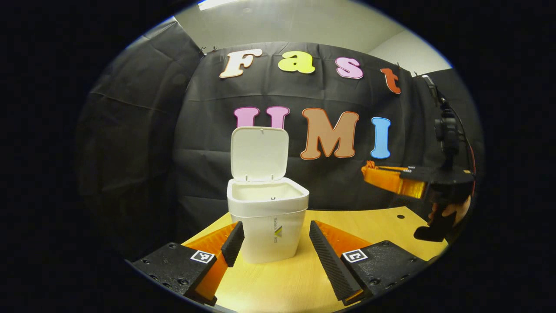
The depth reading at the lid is 427mm.
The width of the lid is 186mm.
